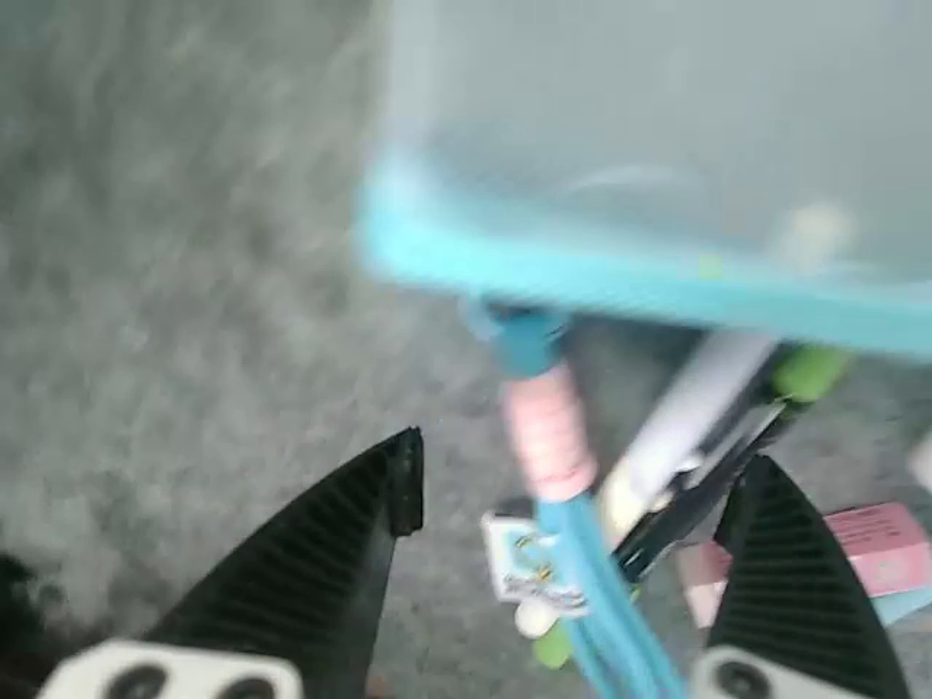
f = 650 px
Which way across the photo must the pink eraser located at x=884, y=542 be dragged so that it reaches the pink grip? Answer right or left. Left.
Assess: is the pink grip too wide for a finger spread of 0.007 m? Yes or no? Yes.
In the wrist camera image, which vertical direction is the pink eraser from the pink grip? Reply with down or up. Down.
